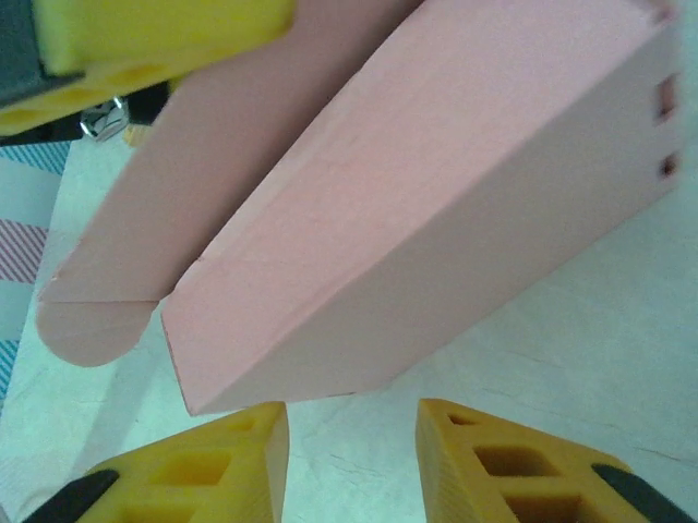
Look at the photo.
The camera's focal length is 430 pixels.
> From the tips of the fingers, how far forward along the approach axis is the pink paper box at (505, 130)? Report lengths in cm.
1.7 cm
> Sideways, where's the pink paper box at (505, 130) compared to the fingertips? Report lengths in cm.
Right 3.0 cm
> Homework: in the wrist camera image, how far above or below the gripper axis is the pink paper box at (505, 130)? Report lengths in cm.
Up 5.9 cm
